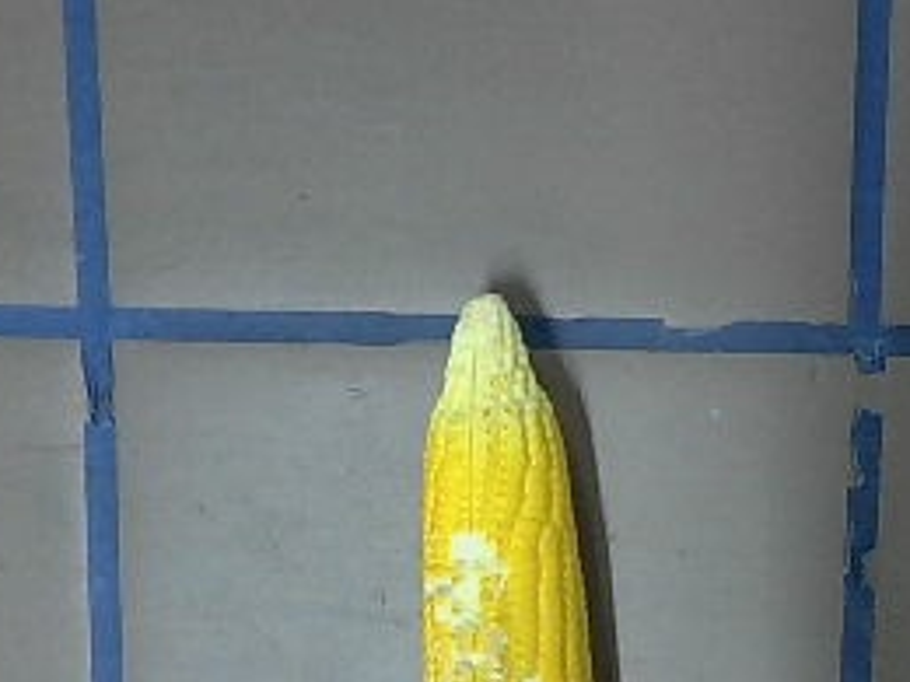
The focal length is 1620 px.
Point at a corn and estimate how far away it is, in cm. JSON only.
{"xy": [502, 613], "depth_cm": 47.1}
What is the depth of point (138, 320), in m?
0.502
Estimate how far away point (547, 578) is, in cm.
47.6
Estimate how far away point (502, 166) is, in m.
0.493
